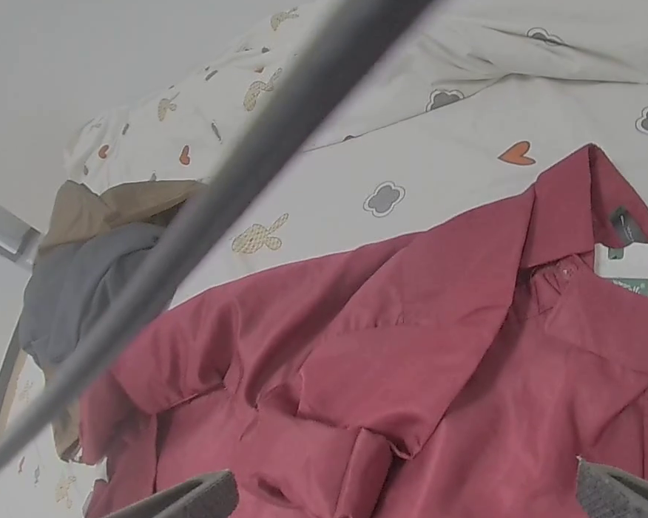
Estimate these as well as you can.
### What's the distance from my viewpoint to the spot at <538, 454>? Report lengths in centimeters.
Depth: 17.8 centimeters.

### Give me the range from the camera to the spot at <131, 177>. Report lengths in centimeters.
94.4 centimeters from the camera.

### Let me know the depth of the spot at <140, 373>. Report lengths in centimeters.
39.1 centimeters or so.

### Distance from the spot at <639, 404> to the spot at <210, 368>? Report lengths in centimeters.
Close to 35.2 centimeters.

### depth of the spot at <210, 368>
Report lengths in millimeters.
Maybe 361 millimeters.

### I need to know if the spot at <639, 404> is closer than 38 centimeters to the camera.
Yep.

